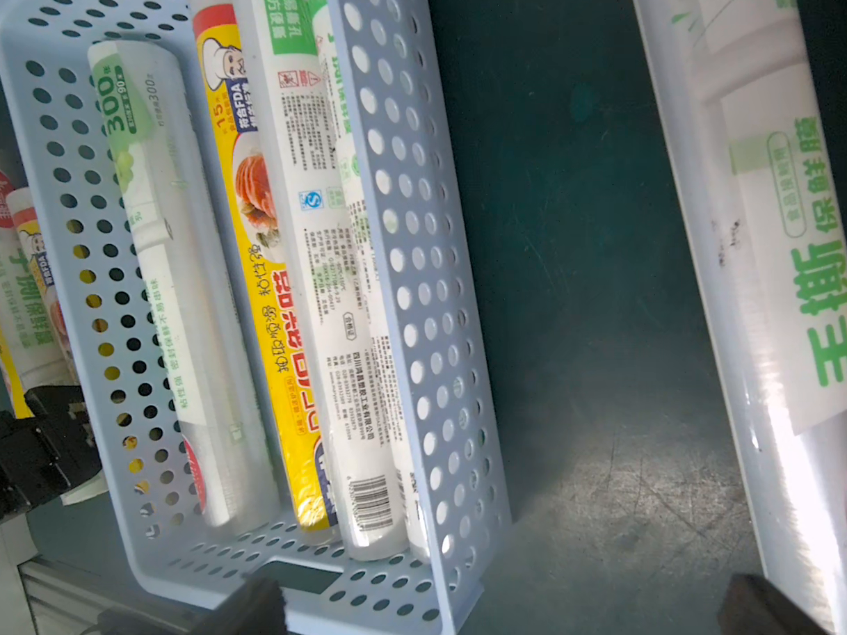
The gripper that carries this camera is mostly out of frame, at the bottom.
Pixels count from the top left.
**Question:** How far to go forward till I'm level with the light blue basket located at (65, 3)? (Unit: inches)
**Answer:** 9.8

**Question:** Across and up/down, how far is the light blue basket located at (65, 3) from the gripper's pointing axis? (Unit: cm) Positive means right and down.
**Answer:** [-24.7, -12.9]

